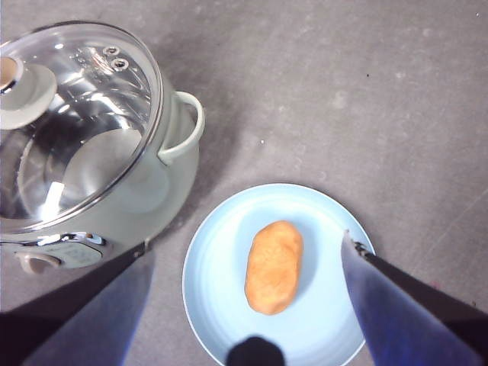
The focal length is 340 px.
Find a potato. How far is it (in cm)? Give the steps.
Position in the image: (277, 249)
Edges: (248, 264), (299, 270)
Span in pixels = √((299 - 248)² + (270 - 264)²) = 51 px
True span ≈ 4.8 cm
Distance from the camera = focal length · true span / span in pixels = 340 · 4.8 / 51 = 32.0 cm
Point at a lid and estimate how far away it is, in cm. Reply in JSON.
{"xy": [81, 87], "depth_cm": 41.3}
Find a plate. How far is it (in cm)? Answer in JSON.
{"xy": [317, 331], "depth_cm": 6.1}
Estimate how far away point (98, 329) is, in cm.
5.4
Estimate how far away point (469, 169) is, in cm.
39.0
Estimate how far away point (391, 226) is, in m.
0.378
